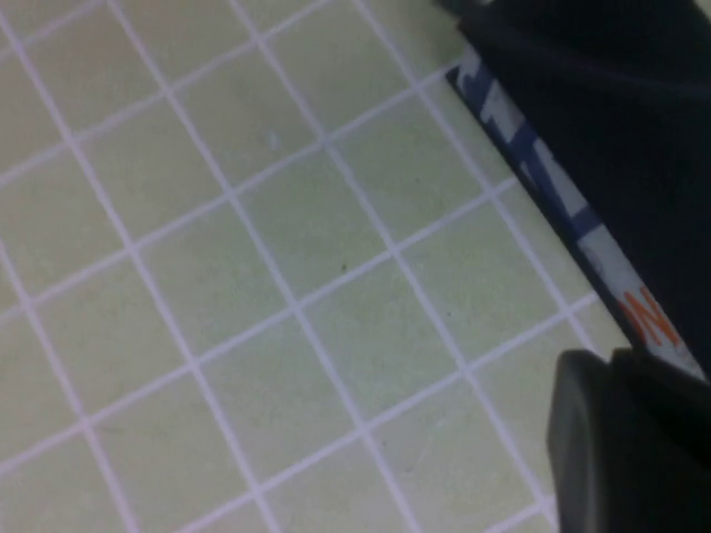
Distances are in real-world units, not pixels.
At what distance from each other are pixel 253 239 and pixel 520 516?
129mm

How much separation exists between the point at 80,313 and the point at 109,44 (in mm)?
102

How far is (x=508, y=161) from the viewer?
0.240m

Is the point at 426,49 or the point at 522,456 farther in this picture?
the point at 426,49

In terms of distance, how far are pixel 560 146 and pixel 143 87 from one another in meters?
0.150

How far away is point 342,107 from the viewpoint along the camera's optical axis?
247 mm

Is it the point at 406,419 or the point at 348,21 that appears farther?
the point at 348,21

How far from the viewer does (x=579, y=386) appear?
4.07 inches

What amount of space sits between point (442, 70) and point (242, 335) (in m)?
0.121

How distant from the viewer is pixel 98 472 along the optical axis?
22.5cm

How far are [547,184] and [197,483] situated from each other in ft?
0.505

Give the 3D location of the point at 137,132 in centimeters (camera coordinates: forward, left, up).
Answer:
(24.7, 7.9, 5.4)

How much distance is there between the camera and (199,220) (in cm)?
24.0

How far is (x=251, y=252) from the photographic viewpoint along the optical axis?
0.778 feet

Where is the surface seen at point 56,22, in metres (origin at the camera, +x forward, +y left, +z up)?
(0.258, 0.113, 0.098)

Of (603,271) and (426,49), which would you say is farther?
(426,49)

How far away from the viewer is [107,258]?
9.40 inches

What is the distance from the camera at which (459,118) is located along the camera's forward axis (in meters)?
0.245

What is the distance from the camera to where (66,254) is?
0.787 feet

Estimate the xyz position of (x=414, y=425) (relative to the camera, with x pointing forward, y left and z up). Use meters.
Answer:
(0.225, -0.021, -0.048)

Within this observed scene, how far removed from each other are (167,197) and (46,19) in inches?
3.44
